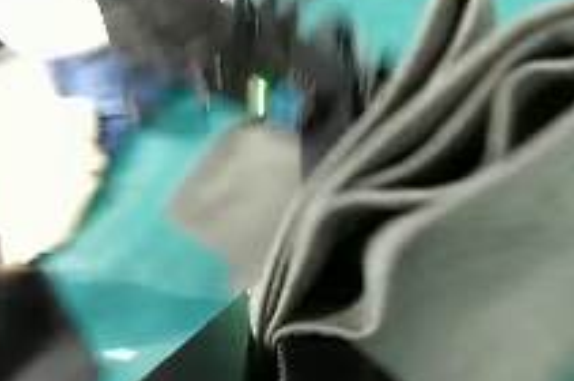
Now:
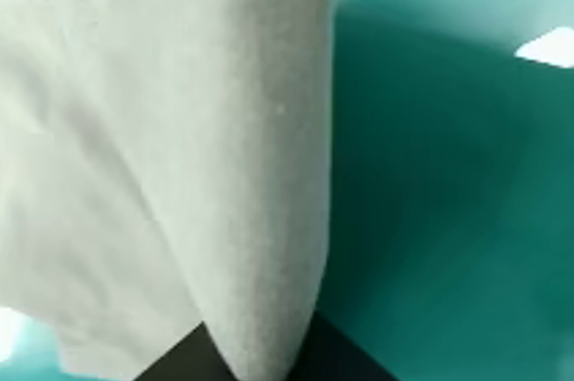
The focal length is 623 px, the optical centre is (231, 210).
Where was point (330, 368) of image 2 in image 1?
on the gripper
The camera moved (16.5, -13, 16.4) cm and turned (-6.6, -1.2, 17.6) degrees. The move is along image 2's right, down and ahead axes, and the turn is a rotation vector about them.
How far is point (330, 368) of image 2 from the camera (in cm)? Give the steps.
Match in image 1: it moves with the camera, so can't triangulate
Depth ~ 12.0 cm
